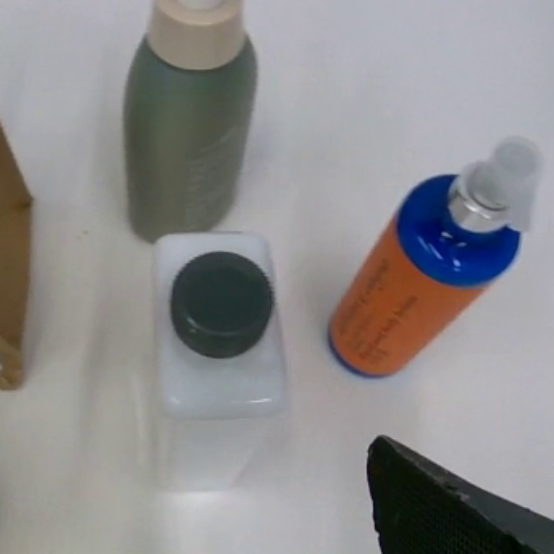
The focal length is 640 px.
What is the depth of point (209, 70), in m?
0.301
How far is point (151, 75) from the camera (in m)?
0.307
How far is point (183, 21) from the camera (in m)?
0.280
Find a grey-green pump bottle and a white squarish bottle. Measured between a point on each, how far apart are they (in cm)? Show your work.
Grey-green pump bottle: at (188, 112), depth ≈ 31.4 cm
White squarish bottle: at (220, 346), depth ≈ 21.4 cm
Gap across the image ≈ 11.9 cm
Depth gap = 31.4 − 21.4 = 10.0 cm
Total distance = √(gap across the image² + depth gap²) = √(11.9² + 10.0²) = 15.5 cm
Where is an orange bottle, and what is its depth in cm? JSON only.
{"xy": [425, 281], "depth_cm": 28.8}
